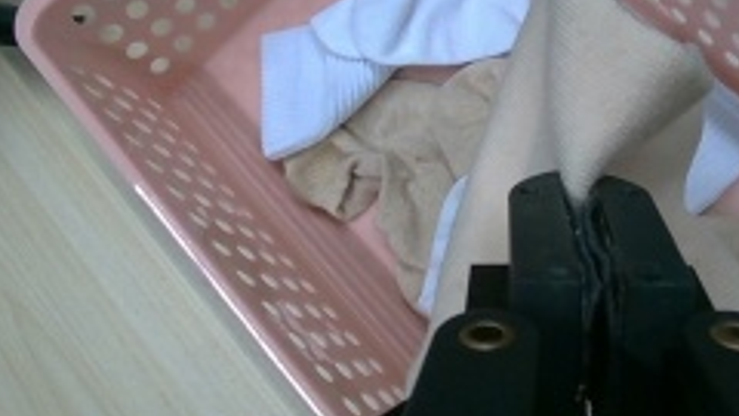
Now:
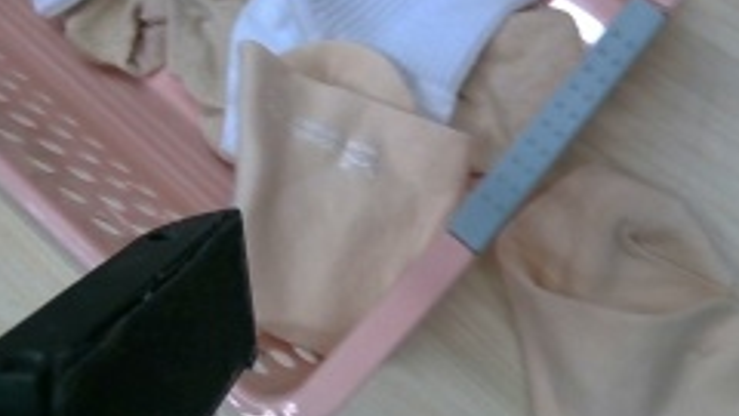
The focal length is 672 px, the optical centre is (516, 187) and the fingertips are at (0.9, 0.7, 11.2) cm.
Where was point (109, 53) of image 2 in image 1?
[322, 199]
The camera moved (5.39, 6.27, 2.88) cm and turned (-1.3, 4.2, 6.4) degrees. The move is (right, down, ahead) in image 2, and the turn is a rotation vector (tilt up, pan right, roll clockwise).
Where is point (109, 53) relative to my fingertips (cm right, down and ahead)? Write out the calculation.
Same point in image 1: (322, 199)
Lens distortion: small
Corrected for the turn = (322, 199) rotated by (1.3, -4.2, -6.4) degrees = (269, 209)
Disparity in x = 269 - 109 = 160 px
Pixels from centre = 269 - 516 = -247 px
Depth = (focal length · move right - pixels from centre · move ahead) / disparity = (672 · 5.39 - (-247) · 2.88) / 160 = (3622.08 - (-711.36)) / 160 = 4333.44 / 160 = 27.1 cm
Right of the camera ≈ -16.6 cm
Down from the camera ≈ -5.4 cm
From the fingertips = (right, down, depth) - fingertips = (-16.6, -5.4, 27.1) - (0.9, 0.7, 11.2) = (-17.5, -6.1, 15.9) cm
Between the fingers? no
